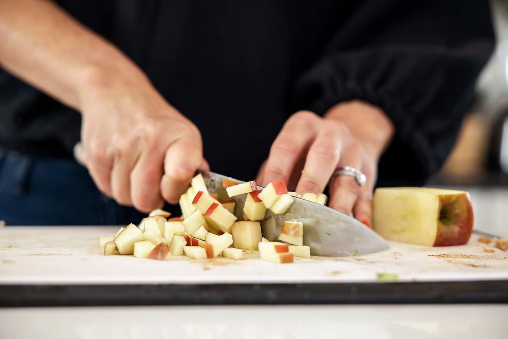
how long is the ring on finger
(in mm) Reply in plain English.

Best guess, 22 millimetres.

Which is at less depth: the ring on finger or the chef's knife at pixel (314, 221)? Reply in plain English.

It looks like the chef's knife is nearer.

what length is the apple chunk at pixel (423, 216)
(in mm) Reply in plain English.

I'd say 66 millimetres.

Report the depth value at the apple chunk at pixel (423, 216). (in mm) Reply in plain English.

Around 448 millimetres.

